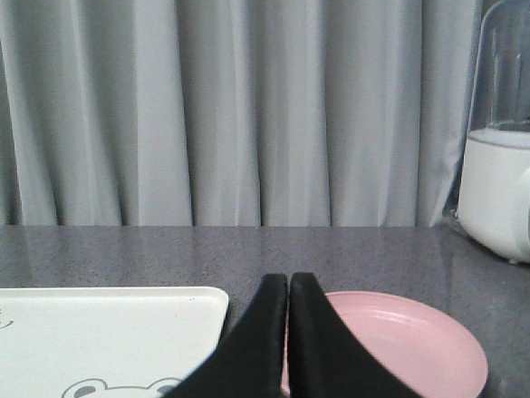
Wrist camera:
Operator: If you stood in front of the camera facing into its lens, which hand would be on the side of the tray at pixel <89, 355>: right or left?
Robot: right
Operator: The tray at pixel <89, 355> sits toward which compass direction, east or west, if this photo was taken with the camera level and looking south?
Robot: east
